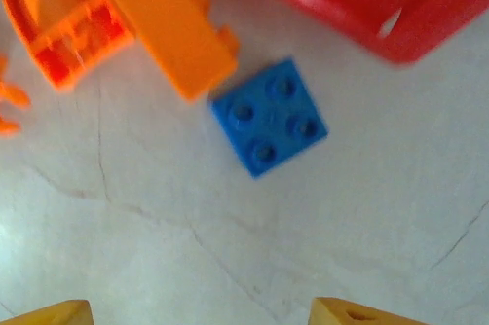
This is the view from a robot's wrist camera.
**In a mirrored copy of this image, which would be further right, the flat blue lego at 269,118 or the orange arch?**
the orange arch

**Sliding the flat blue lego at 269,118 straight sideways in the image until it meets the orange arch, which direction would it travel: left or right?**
left

